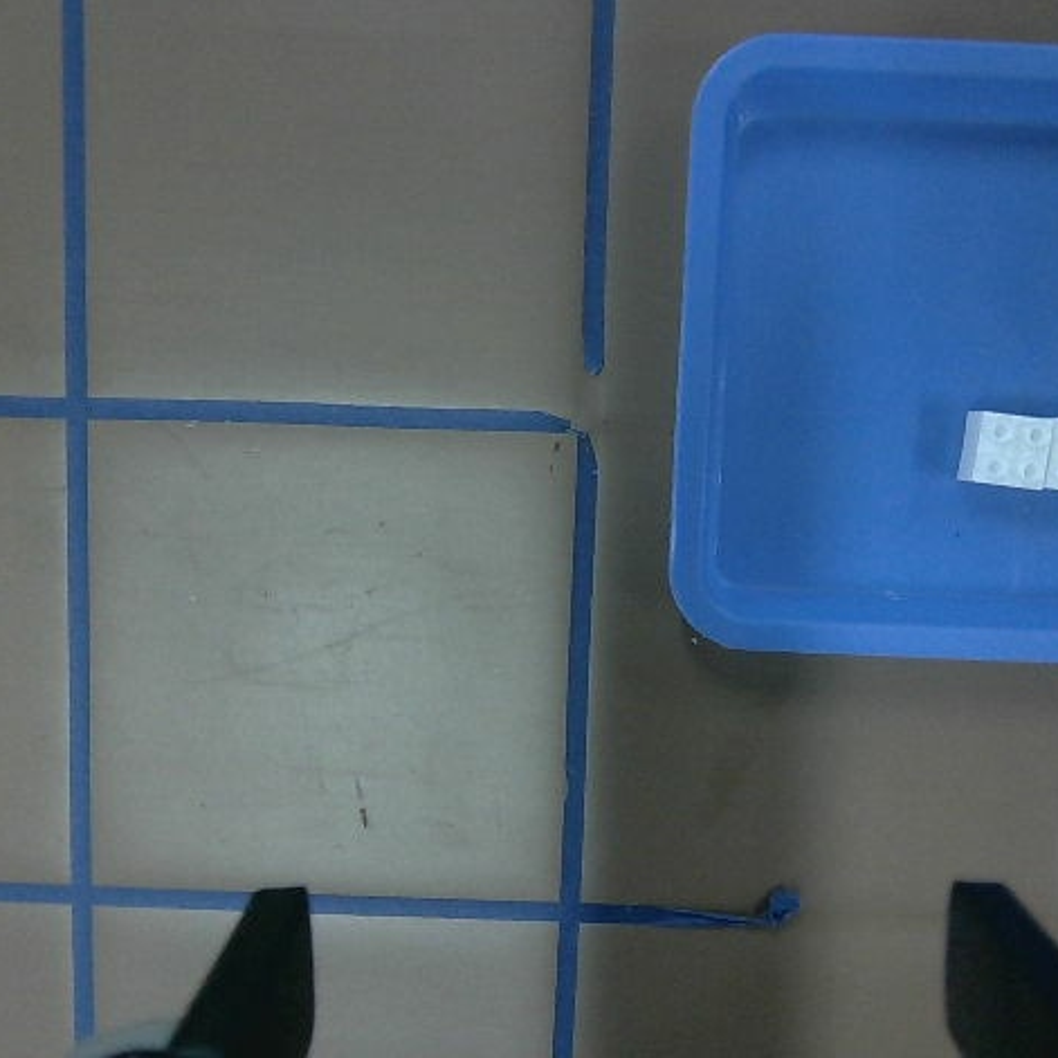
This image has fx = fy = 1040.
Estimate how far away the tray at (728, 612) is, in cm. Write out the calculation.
Physical span ~ 26.5 cm
Opposite edges: (965, 660), (990, 45)
Apparent span = sqrt((990 - 965)**2 + (660 - 45)**2) = 616 px
Depth = focal length * physical span / apparent span = 1040 * 26.5 / 616 = 44.7 cm
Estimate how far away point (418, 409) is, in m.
0.49
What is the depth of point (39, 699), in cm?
50.3
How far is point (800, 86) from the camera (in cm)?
45.3
